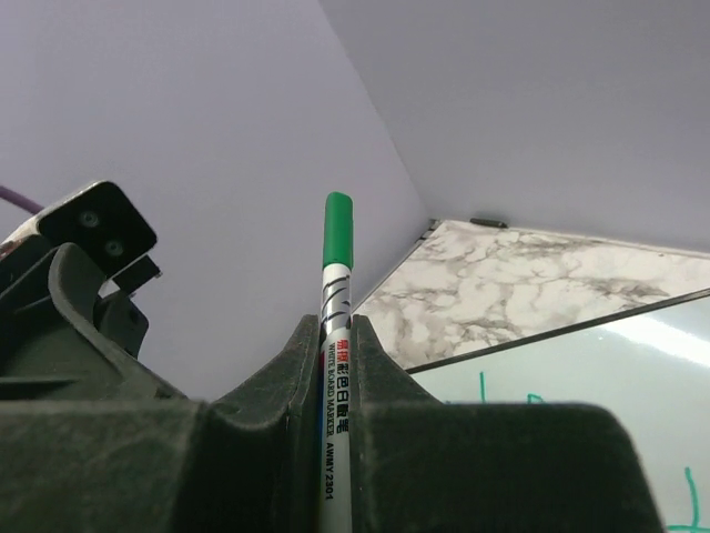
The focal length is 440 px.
The green whiteboard marker near (336, 267) is less than 10 cm from camera, true?
A: Yes B: No
B
Estimate the real-world distance between the green whiteboard marker near (336, 267) and the spot at pixel (518, 448).
A: 22.3 cm B: 12.4 cm
B
Which sits in front relative to the camera, the spot at pixel (492, 260) or the spot at pixel (346, 399)?
A: the spot at pixel (492, 260) B: the spot at pixel (346, 399)
B
What depth would a depth sensor at the camera report for the spot at pixel (247, 339)?
A: 41.4 cm B: 75.6 cm
B
From the camera, how far is the spot at pixel (151, 270)?
A: 70.9 cm B: 40.7 cm C: 23.3 cm
C
Give the depth of the spot at pixel (70, 157) relative to the camera.
A: 55.7 cm B: 87.5 cm
A
Tell me whether the spot at pixel (518, 448) is closer to the camera than the spot at pixel (407, 334).
A: Yes B: No
A
Length of the straight line joining the spot at pixel (70, 157) and the spot at pixel (407, 334)?
A: 82.1 cm B: 126.5 cm C: 53.3 cm
C
